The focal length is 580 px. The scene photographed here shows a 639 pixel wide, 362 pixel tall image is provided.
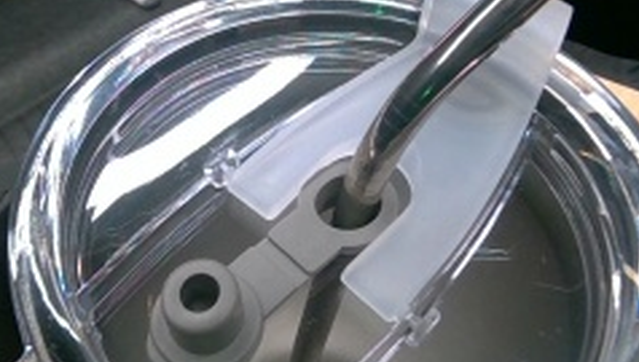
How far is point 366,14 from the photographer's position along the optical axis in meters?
0.109

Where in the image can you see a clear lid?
(460, 199)

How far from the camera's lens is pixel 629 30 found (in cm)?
104.0

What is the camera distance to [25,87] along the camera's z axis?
157.0 centimetres

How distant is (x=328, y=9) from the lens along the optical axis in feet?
0.352

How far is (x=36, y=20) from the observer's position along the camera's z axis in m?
1.787

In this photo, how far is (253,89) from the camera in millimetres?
103
